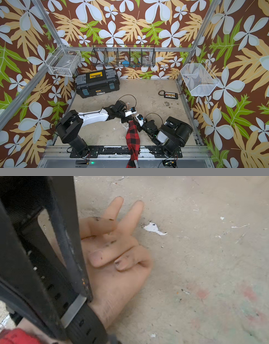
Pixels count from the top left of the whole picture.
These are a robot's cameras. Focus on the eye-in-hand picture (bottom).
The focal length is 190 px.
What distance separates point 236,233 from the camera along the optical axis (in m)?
0.30

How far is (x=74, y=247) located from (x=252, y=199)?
372 mm

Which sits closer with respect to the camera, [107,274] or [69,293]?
[69,293]

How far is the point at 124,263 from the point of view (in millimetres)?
149

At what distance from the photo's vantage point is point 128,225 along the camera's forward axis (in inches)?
8.25

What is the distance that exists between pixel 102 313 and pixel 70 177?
82 millimetres

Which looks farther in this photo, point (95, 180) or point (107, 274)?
point (95, 180)

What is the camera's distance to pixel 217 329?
19.4 centimetres

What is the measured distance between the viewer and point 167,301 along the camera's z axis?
0.664ft

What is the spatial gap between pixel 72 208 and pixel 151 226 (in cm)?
19.9

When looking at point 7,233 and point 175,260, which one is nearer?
point 7,233

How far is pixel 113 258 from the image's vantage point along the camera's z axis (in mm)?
150

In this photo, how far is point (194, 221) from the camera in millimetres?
308

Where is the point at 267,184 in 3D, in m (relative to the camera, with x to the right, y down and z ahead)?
(0.245, -0.140, 0.432)

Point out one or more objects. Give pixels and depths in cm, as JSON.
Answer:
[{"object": "table", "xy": [222, 281], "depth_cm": 23.3}]

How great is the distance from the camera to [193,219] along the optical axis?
1.020 ft

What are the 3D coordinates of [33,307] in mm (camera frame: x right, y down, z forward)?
(-46, 21, 78)

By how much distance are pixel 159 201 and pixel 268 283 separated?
7.03 inches
